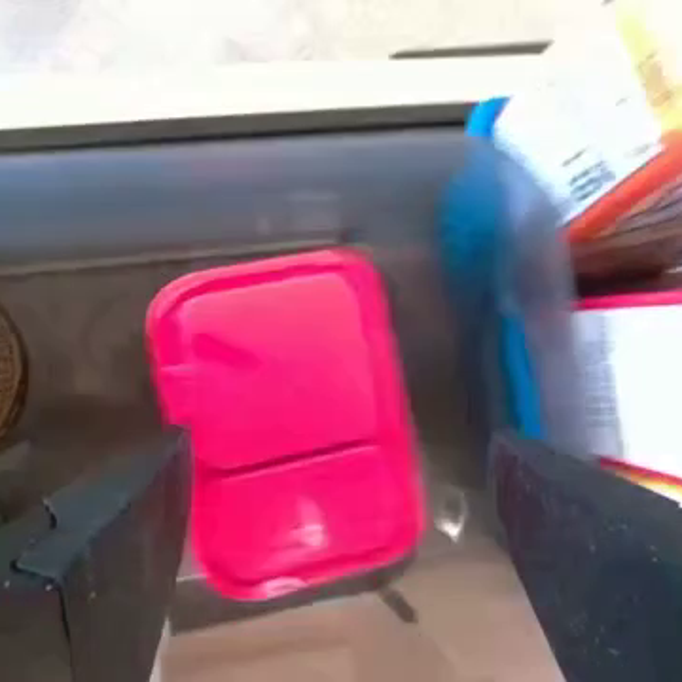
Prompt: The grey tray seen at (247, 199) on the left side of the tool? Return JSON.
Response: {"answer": true}

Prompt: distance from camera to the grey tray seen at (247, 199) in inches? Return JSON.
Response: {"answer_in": 8.0}

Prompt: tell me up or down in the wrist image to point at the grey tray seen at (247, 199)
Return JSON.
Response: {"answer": "up"}

